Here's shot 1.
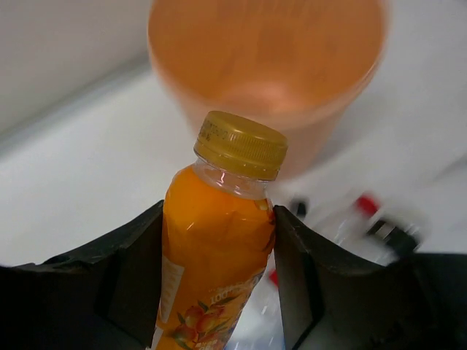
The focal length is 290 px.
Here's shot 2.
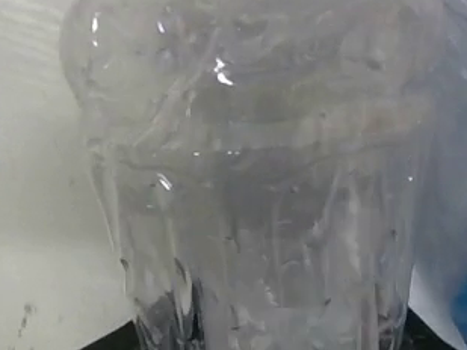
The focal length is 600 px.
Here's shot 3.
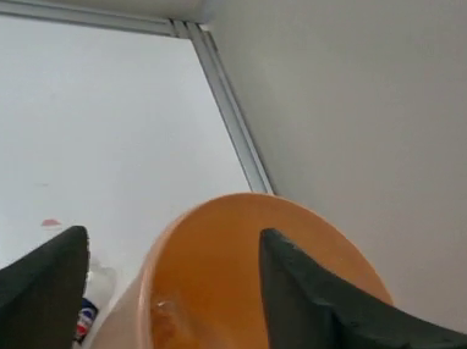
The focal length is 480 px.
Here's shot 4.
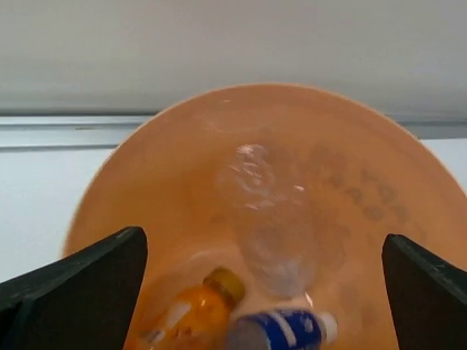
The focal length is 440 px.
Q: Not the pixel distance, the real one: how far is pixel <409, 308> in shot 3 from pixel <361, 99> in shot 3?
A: 26.7 centimeters.
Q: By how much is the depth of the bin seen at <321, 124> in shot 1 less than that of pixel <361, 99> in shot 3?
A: 34.5 centimeters.
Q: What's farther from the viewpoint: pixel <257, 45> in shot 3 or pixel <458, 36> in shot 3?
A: Pixel <257, 45> in shot 3.
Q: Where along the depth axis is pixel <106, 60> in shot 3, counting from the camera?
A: 76.7 centimeters.
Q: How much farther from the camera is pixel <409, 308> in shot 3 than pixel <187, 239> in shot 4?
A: 19.9 centimeters.
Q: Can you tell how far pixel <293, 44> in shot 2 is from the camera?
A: 12.0 centimeters.
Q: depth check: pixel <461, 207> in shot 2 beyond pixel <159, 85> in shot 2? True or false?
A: True.
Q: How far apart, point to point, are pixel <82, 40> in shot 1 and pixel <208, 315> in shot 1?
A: 52.3 centimeters.
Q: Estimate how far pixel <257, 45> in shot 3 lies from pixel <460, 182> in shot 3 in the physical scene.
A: 42.2 centimeters.
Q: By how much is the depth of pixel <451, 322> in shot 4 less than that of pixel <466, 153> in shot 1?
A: 36.5 centimeters.
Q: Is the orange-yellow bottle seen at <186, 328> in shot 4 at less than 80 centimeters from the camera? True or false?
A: True.
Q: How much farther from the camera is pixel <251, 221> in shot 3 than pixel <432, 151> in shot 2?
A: 28.6 centimeters.
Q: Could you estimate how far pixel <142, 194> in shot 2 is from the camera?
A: 11.2 centimeters.
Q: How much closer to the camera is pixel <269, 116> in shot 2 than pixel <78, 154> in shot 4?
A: 38.2 centimeters.
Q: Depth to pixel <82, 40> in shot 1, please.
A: 48.4 centimeters.
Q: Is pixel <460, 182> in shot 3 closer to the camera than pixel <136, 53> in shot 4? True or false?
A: False.
